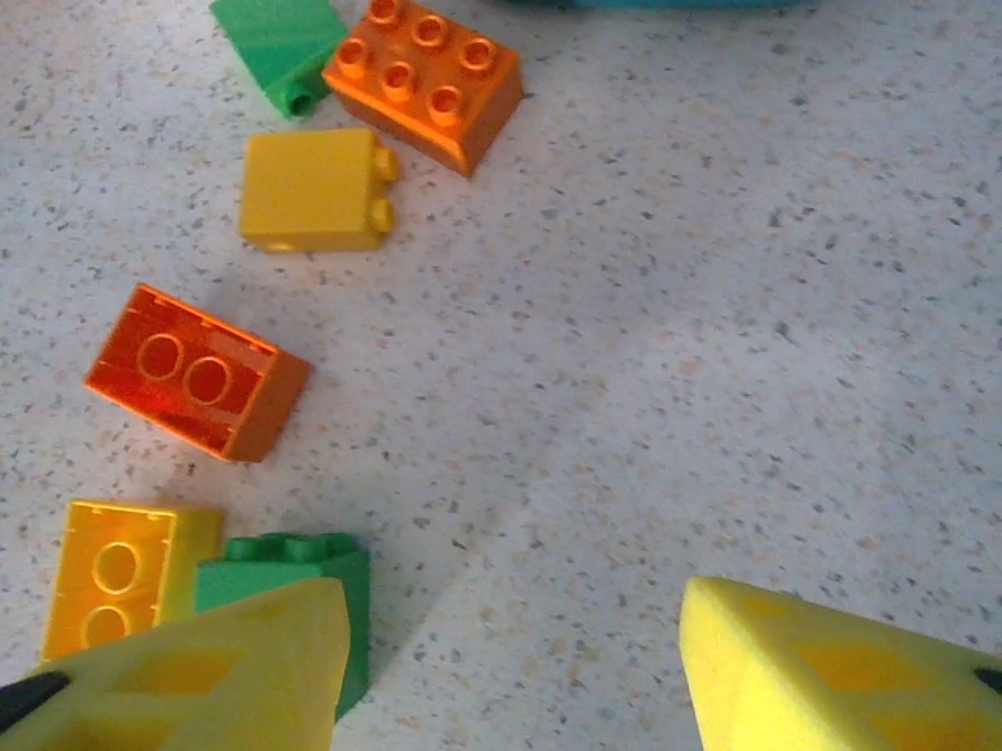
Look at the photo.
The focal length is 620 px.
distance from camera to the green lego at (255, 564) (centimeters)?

The green lego at (255, 564) sits about 14.0 centimeters away.

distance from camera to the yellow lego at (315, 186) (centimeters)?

The yellow lego at (315, 186) sits about 17.3 centimeters away.

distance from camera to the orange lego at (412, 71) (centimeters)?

The orange lego at (412, 71) sits about 16.5 centimeters away.

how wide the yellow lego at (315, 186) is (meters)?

Maybe 0.041 meters.

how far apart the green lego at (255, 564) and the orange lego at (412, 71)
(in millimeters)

About 133 millimeters.

